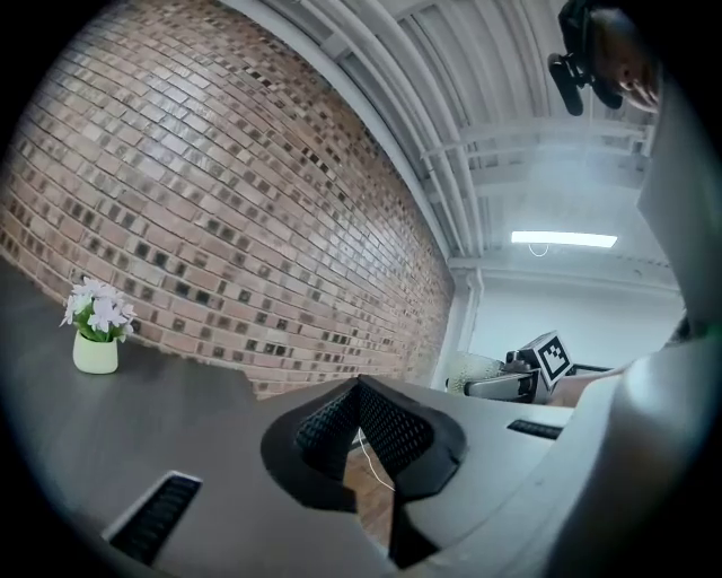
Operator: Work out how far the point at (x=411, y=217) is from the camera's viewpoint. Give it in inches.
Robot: 58.3 inches.
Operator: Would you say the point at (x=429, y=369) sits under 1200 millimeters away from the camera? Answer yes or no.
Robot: No.
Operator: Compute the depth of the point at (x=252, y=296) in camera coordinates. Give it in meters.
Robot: 0.606 meters.
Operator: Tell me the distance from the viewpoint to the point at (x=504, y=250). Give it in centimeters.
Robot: 207.2 centimeters.
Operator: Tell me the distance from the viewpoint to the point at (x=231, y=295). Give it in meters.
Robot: 0.548 meters.
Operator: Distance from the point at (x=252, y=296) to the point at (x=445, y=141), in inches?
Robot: 66.9 inches.
